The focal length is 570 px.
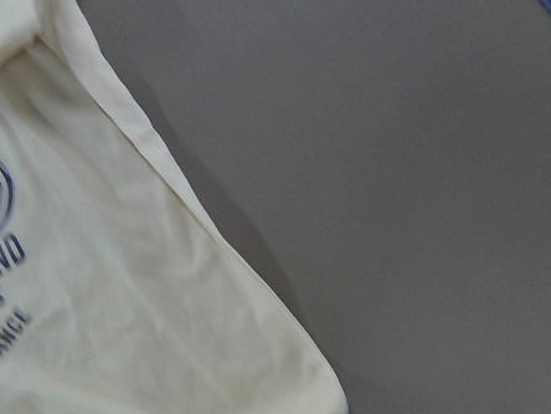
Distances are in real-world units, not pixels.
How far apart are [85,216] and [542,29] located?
0.25m

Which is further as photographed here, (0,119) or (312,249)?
(0,119)

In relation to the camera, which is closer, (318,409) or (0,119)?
(318,409)

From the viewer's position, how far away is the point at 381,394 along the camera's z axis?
286 millimetres

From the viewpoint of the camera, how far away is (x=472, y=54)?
11.00 inches

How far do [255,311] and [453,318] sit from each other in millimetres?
96

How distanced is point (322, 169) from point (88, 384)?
16.7 cm

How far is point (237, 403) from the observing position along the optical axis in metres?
0.29

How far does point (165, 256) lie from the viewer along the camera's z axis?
30.0 centimetres

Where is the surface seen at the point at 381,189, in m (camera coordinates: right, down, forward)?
(0.052, -0.009, 0.286)

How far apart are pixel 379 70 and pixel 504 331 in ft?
0.45

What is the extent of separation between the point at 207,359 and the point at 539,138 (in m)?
0.19

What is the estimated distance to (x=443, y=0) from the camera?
0.922 feet

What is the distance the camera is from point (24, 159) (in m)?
0.31

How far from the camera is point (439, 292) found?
28.2 centimetres

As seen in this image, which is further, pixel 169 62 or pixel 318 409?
pixel 169 62

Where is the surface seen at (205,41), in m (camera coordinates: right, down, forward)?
(-0.037, -0.087, 0.297)

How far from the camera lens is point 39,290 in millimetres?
308

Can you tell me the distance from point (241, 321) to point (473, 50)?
0.18m

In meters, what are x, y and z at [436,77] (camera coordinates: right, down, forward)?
(0.078, -0.063, 0.282)

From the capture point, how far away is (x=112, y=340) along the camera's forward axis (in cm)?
30.3
